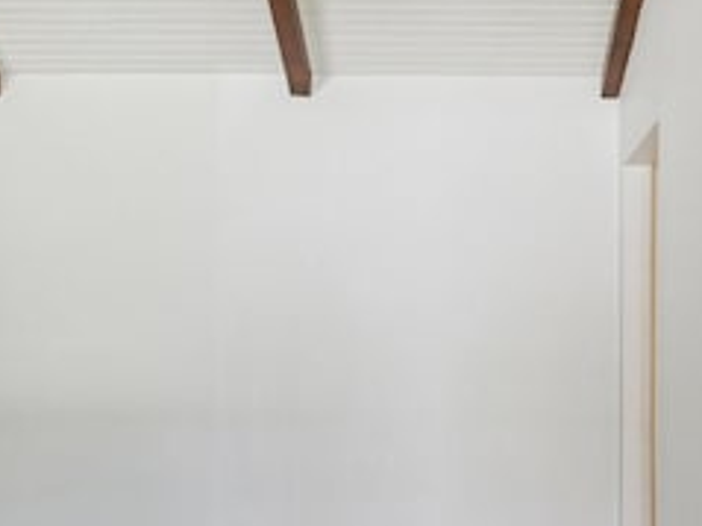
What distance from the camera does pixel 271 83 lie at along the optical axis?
17.4 feet

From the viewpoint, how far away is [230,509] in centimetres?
515

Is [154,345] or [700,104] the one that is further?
[154,345]

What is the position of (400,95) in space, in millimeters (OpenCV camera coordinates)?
(240, -749, 5258)

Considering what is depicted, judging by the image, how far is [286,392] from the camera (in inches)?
204

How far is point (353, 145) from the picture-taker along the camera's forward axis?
5.26 m

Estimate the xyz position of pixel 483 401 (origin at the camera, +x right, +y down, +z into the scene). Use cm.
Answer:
(60, 63, 508)

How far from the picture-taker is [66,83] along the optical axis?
541 centimetres

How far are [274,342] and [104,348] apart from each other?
30.3 inches

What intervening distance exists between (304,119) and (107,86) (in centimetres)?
89

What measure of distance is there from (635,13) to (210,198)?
2.04 metres

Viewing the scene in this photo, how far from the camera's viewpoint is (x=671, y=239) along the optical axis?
12.5 feet

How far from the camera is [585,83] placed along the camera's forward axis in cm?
515

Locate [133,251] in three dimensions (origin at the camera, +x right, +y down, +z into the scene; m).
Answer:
(-0.97, -0.04, 5.30)

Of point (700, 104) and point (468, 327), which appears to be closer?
point (700, 104)

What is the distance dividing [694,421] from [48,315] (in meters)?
3.14

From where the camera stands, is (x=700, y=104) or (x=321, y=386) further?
(x=321, y=386)

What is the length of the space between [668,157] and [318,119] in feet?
6.18

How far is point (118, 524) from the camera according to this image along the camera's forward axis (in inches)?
204

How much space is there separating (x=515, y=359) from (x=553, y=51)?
1369mm

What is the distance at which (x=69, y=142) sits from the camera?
539 cm
